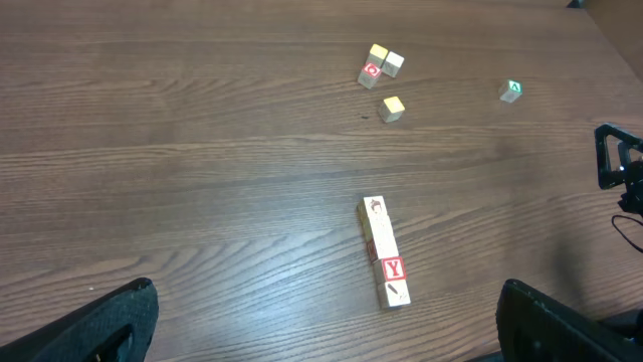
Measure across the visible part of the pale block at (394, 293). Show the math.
Real span ~ 3.9 cm
Endpoints: (378, 297), (408, 291)
Apparent span = sqrt((408 - 378)**2 + (297 - 291)**2) = 31 px
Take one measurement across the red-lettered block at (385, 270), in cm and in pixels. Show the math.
Real span ~ 3.9 cm
Endpoints: (375, 272), (403, 267)
Apparent span = sqrt((403 - 375)**2 + (272 - 267)**2) = 28 px
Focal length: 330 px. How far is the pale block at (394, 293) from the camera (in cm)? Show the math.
Distance from the camera = focal length * real span / apparent span = 330 * 3.9 / 31 = 41.5 cm
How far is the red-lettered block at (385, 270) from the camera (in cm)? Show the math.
Distance from the camera = focal length * real span / apparent span = 330 * 3.9 / 28 = 46.0 cm
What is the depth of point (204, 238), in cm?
42.5
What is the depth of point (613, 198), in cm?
62.1
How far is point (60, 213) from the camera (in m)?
0.399
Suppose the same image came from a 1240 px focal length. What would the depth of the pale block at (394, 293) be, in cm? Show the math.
Distance from the camera = focal length * real span / apparent span = 1240 * 3.9 / 31 = 156.0 cm
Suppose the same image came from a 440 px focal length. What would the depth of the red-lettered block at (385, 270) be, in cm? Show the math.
Distance from the camera = focal length * real span / apparent span = 440 * 3.9 / 28 = 61.3 cm
